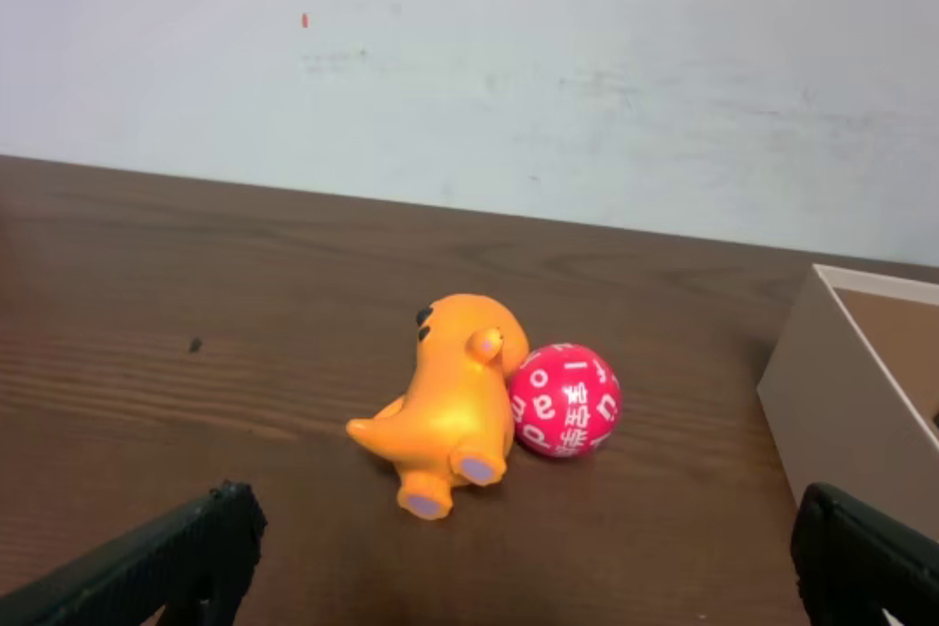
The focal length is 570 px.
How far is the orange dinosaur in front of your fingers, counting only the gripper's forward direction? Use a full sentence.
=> The remaining forward travel before the fingers are even with the orange dinosaur is 134 millimetres.
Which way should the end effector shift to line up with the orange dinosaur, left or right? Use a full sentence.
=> To line up with the orange dinosaur, the gripper must shift left.
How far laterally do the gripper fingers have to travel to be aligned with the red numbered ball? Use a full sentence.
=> The lateral shift required before the jaws line up with the red numbered ball is 25 millimetres right.
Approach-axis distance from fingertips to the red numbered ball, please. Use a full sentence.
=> Looking down the gripper's axis, the fingertips are behind the red numbered ball by 174 millimetres.
